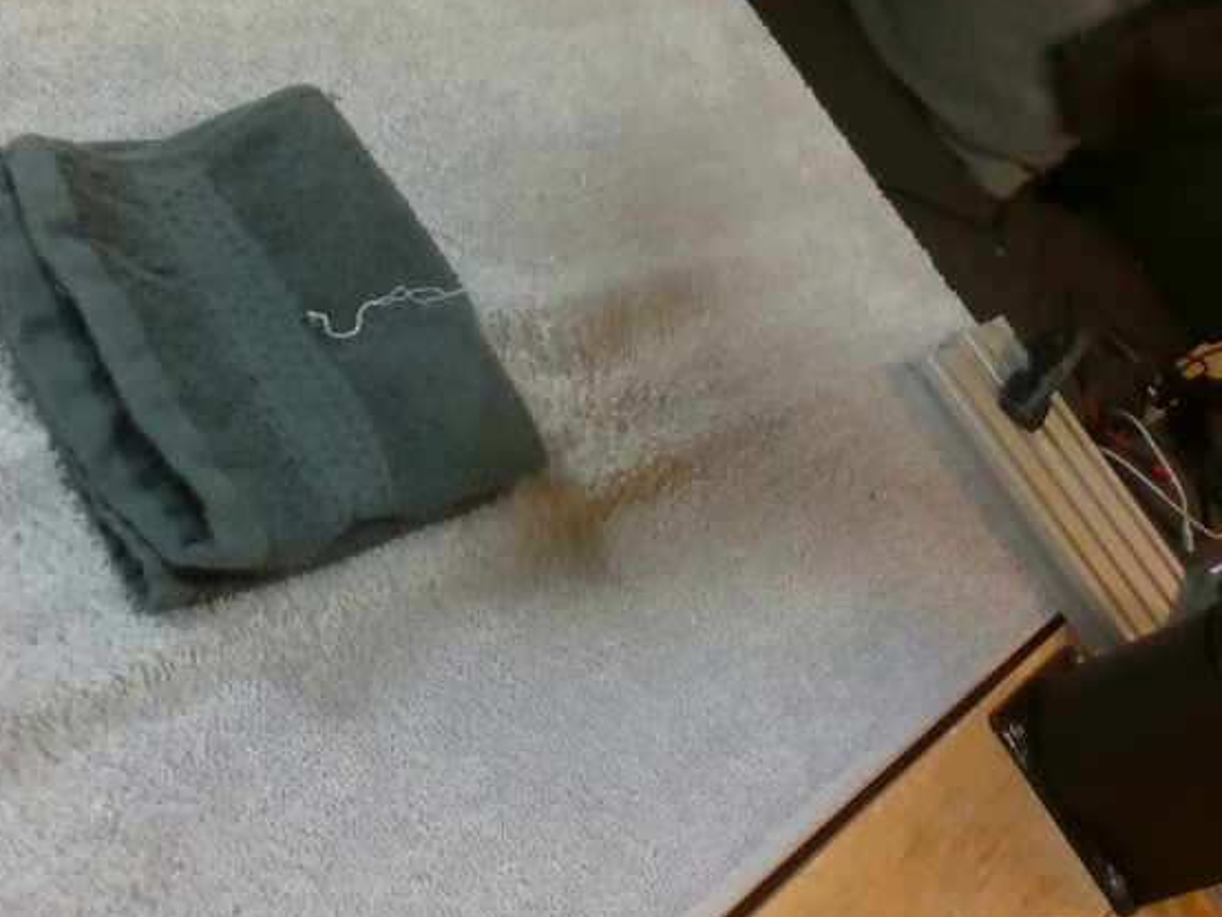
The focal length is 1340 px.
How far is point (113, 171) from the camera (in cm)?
38.8
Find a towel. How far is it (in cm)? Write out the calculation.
Location: (164, 277)
Endpoints: (154, 141), (349, 553)
Size in pixels = sqrt((349 - 154)**2 + (553 - 141)**2) = 456 px
True size ~ 13.9 cm
Depth = focal length * true size / size in pixels = 1340 * 13.9 / 456 = 40.8 cm
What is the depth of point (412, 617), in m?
0.37
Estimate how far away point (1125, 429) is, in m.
1.22
